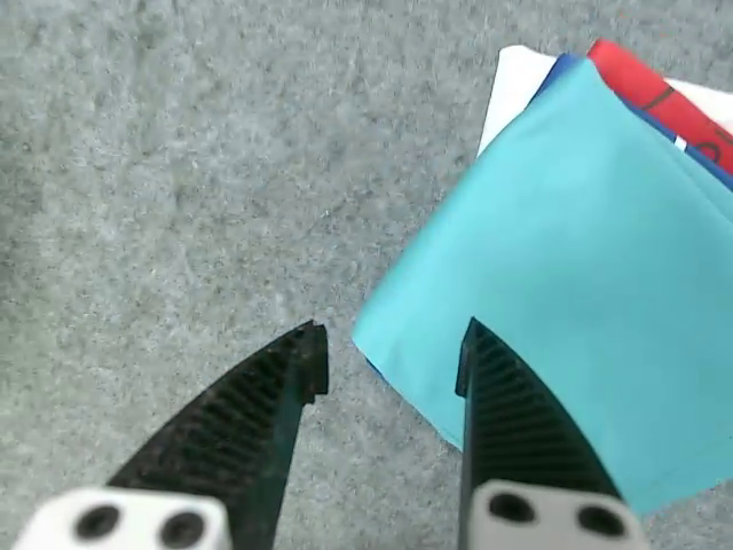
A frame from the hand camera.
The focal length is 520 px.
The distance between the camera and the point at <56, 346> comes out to 27 centimetres.
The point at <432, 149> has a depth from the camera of 25 centimetres.
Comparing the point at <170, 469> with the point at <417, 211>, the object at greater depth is the point at <417, 211>.
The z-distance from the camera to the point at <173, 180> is 25 centimetres.
